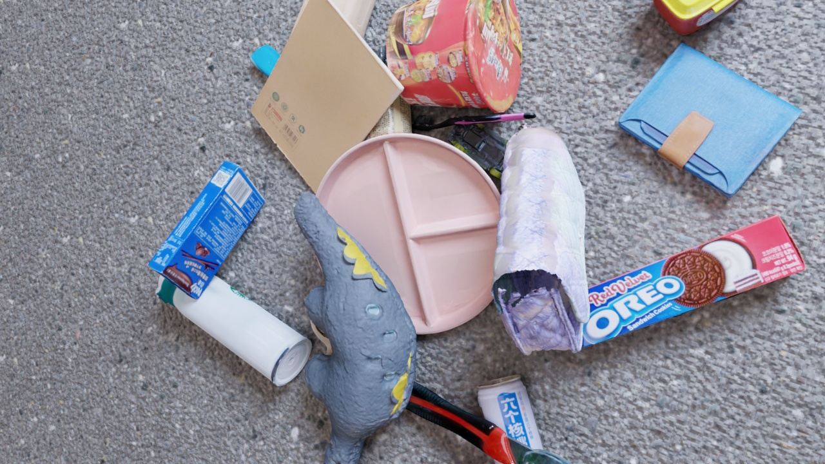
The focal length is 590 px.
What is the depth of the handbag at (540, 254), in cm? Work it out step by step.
Edge pixels: (533, 127), (541, 350)
Physical size across the view ≈ 20.8 cm
Size in pixels = √((541 − 533)² + (350 − 127)²) = 223 px
Depth = focal length × physical size ÷ size in pixels = 590 × 20.8 ÷ 223 = 55.0 cm
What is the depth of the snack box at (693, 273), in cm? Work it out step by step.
Edge pixels: (583, 325), (798, 249)
Physical size across the view ≈ 21.9 cm
Size in pixels = √((798 − 583)² + (325 − 249)²) = 228 px
Depth = focal length × physical size ÷ size in pixels = 590 × 21.9 ÷ 228 = 56.7 cm
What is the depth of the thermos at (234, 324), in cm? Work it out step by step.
Edge pixels: (160, 276), (295, 377)
Physical size across the view ≈ 21.7 cm
Size in pixels = √((295 − 160)² + (377 − 276)²) = 169 px
Depth = focal length × physical size ÷ size in pixels = 590 × 21.7 ÷ 169 = 75.8 cm
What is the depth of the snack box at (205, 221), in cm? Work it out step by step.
Edge pixels: (247, 176), (170, 282)
Physical size across the view ≈ 16.2 cm
Size in pixels = √((247 − 170)² + (282 − 176)²) = 131 px
Depth = focal length × physical size ÷ size in pixels = 590 × 16.2 ÷ 131 = 73.0 cm
